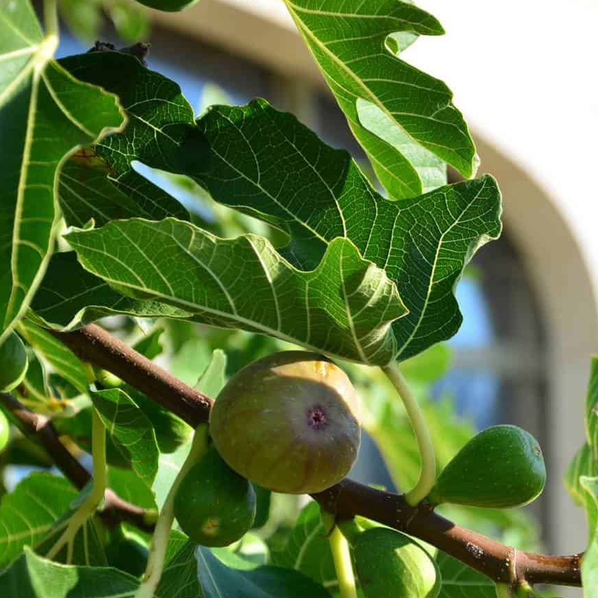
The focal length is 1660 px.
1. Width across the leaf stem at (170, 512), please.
4 millimetres
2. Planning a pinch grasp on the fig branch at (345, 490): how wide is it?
10 millimetres
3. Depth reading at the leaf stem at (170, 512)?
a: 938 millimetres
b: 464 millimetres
b: 464 millimetres
